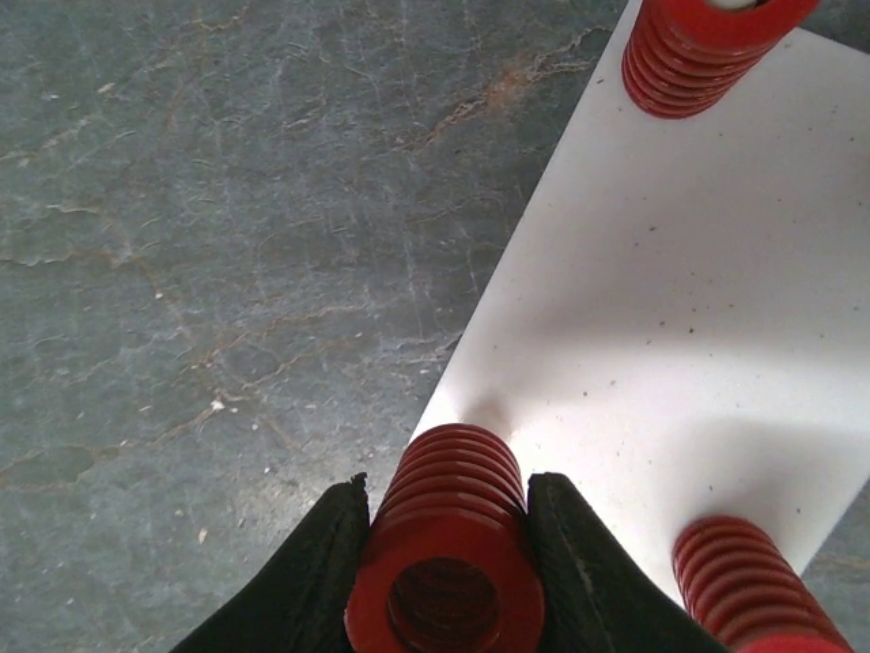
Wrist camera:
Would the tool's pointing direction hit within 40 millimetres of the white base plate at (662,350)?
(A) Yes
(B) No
(B)
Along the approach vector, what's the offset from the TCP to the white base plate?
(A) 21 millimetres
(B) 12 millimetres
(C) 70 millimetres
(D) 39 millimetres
(C)
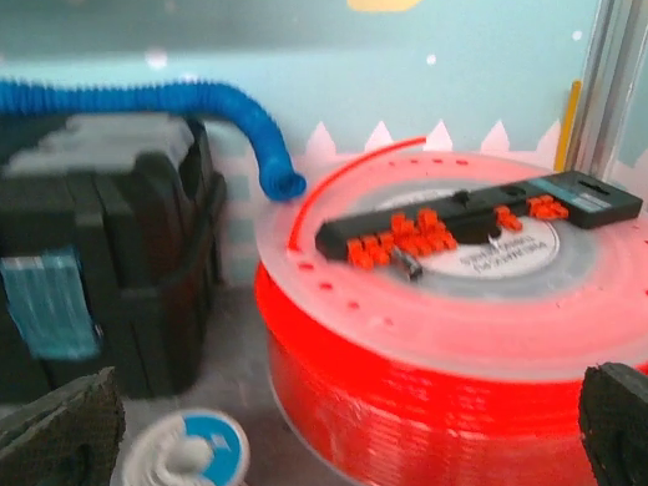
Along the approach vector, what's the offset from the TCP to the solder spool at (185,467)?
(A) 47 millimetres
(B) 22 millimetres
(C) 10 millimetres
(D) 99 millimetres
(D)
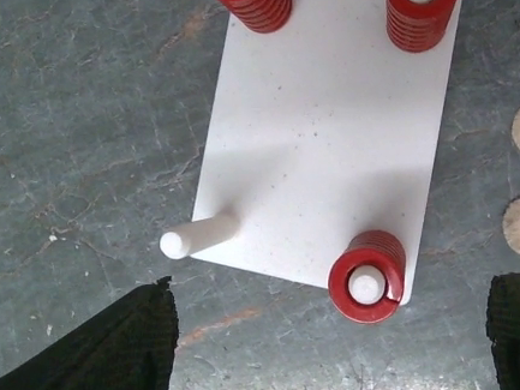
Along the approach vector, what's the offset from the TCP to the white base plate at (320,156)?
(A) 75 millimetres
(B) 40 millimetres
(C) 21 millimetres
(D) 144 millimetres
(D)
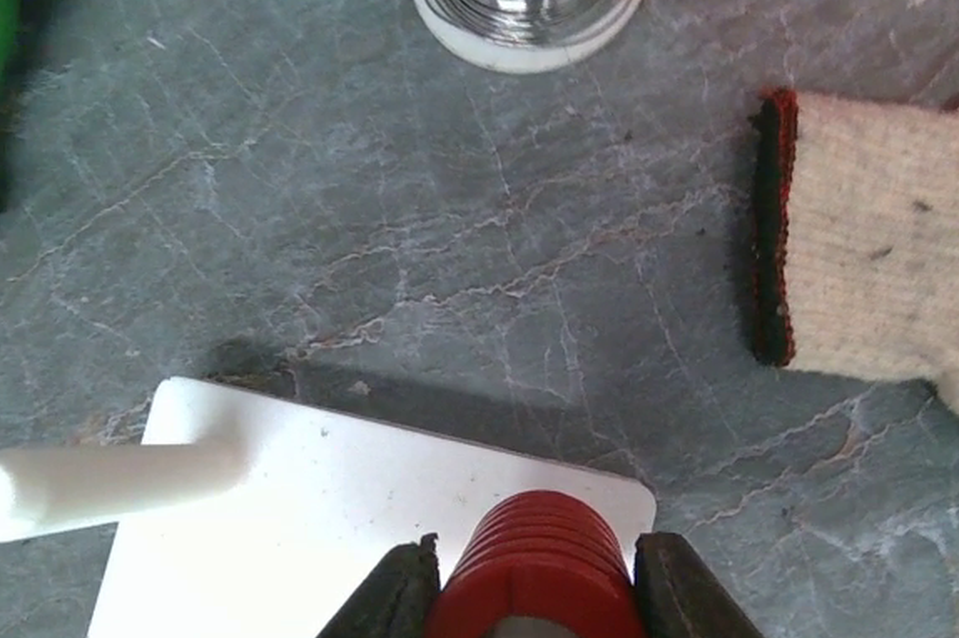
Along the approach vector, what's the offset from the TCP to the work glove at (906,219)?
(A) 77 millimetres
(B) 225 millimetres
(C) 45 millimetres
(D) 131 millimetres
(A)
